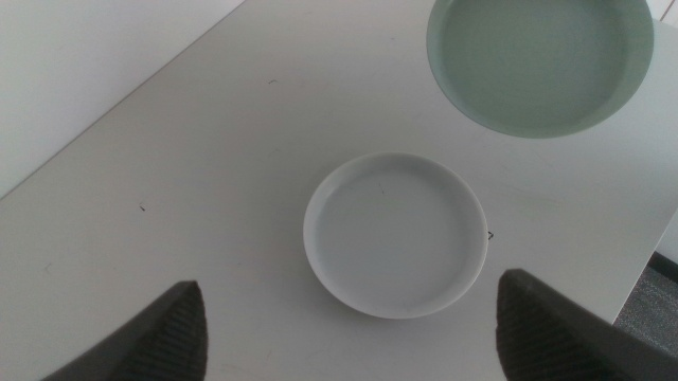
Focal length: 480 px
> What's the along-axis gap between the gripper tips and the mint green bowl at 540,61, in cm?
34.3 cm
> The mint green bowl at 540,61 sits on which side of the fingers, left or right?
Right
